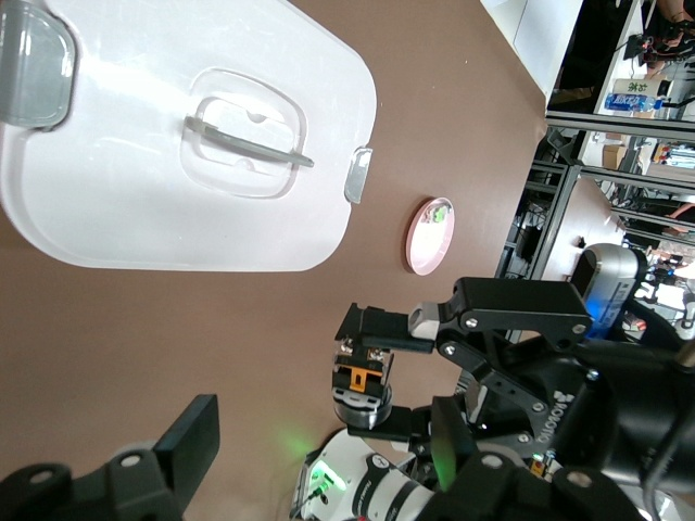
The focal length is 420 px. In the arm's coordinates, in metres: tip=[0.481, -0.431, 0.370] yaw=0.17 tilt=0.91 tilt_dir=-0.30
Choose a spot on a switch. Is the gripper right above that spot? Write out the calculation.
Switch: pixel (364, 382)
Spot straight below the gripper: (99, 266)
Offset right in the picture ≈ 0.044 m
Offset up in the picture ≈ -0.019 m
Picture right, in the arm's axes = (cos(yaw), sin(yaw)) = (cos(0.17), sin(0.17)) = (0.986, 0.169)
Picture up, in the arm's axes = (-sin(yaw), cos(yaw)) = (-0.169, 0.986)
Move = offset right * picture right + offset up * picture up = 0.044 * (0.986, 0.169) + (-0.019) * (-0.169, 0.986) = (0.047, -0.011) m
New position = tip + move = (0.481, -0.431) + (0.047, -0.011) = (0.528, -0.442) m
Distance to move = sqrt(0.047^2 + (-0.011)^2) = 0.048 m
Lined up (within 0.02 m)? 0.048 >= 0.02, so no
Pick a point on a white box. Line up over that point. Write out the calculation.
White box: pixel (131, 183)
Spot straight below the gripper: (99, 266)
Offset right in the picture ≈ 0.034 m
Offset up in the picture ≈ 0.053 m
Picture right, in the arm's axes = (cos(yaw), sin(yaw)) = (cos(0.17), sin(0.17)) = (0.986, 0.169)
Picture up, in the arm's axes = (-sin(yaw), cos(yaw)) = (-0.169, 0.986)
Move = offset right * picture right + offset up * picture up = 0.034 * (0.986, 0.169) + 0.053 * (-0.169, 0.986) = (0.025, 0.058) m
New position = tip + move = (0.481, -0.431) + (0.025, 0.058) = (0.506, -0.373) m
Distance to move = sqrt(0.025^2 + 0.058^2) = 0.063 m
Lined up before moving (within 0.02 m)? 0.063 >= 0.02, so no
